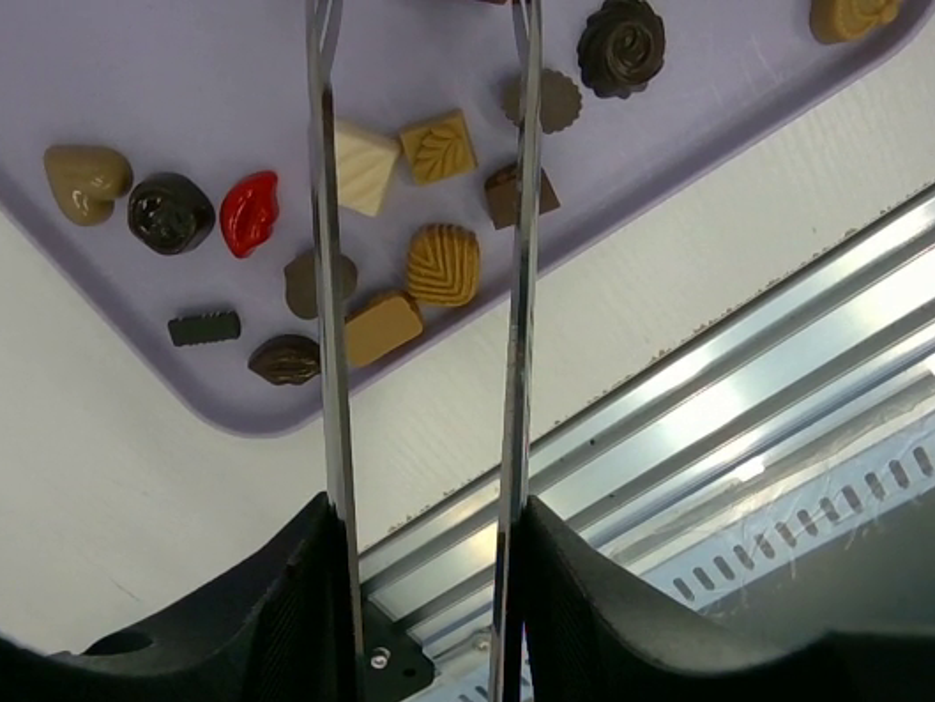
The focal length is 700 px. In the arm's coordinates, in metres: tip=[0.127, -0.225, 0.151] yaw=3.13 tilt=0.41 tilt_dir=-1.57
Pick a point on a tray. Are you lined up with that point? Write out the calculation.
Tray: at (190, 87)
Where the gripper would land: (430, 324)
Offset right in the image ≈ -0.082 m
Offset up in the image ≈ 0.081 m
Image right, in the arm's axes = (cos(yaw), sin(yaw)) = (cos(3.13), sin(3.13)) = (-1.000, 0.012)
Image up, in the arm's axes = (-sin(yaw), cos(yaw)) = (-0.012, -1.000)
Move = offset right * image right + offset up * image up = -0.082 * (-1.000, 0.012) + 0.081 * (-0.012, -1.000) = (0.081, -0.082) m
Goal = tip + move = (0.127, -0.225) + (0.081, -0.082) = (0.208, -0.307) m
Length of the move = sqrt(0.081^2 + (-0.082)^2) = 0.115 m
Lined up (within 0.02 m)? 0.115 >= 0.02, so no
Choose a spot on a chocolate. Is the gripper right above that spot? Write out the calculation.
Chocolate: at (623, 39)
Where the gripper would land: (430, 324)
Offset right in the image ≈ 0.059 m
Offset up in the image ≈ 0.096 m
Image right, in the arm's axes = (cos(yaw), sin(yaw)) = (cos(3.13), sin(3.13)) = (-1.000, 0.012)
Image up, in the arm's axes = (-sin(yaw), cos(yaw)) = (-0.012, -1.000)
Move = offset right * image right + offset up * image up = 0.059 * (-1.000, 0.012) + 0.096 * (-0.012, -1.000) = (-0.060, -0.095) m
Goal = tip + move = (0.127, -0.225) + (-0.060, -0.095) = (0.067, -0.320) m
Length of the move = sqrt((-0.060)^2 + (-0.095)^2) = 0.112 m
Lined up (within 0.02 m)? 0.112 >= 0.02, so no
